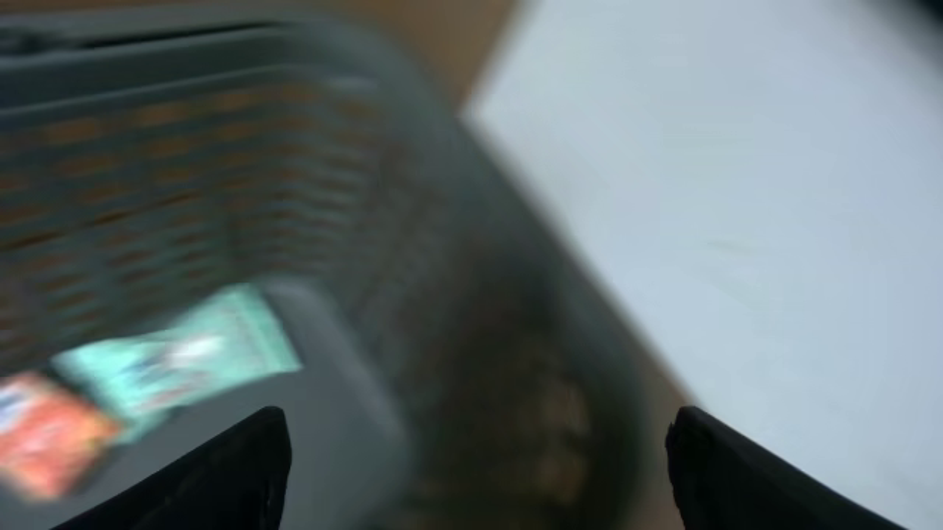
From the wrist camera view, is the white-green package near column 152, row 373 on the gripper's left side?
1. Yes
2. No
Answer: 1
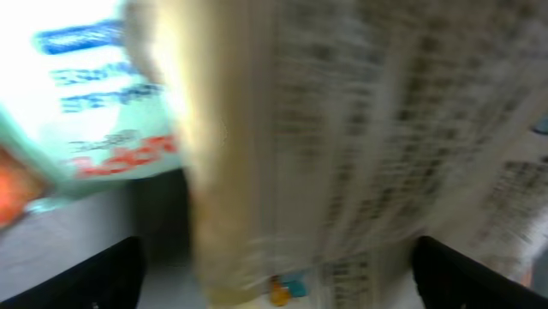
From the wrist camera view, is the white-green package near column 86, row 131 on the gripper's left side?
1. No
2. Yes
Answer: 2
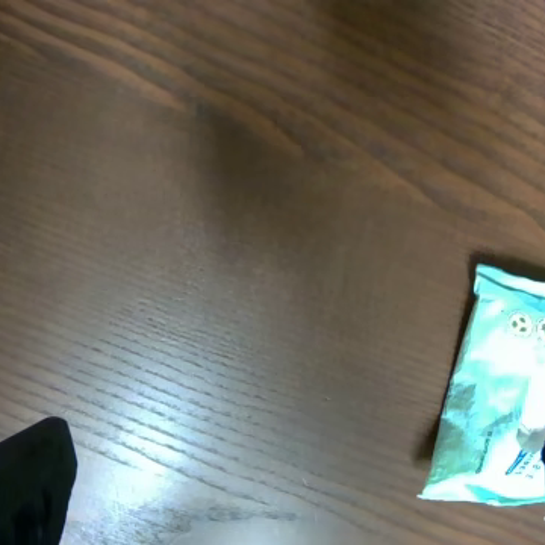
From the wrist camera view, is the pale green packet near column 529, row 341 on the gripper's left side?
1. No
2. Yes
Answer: 1
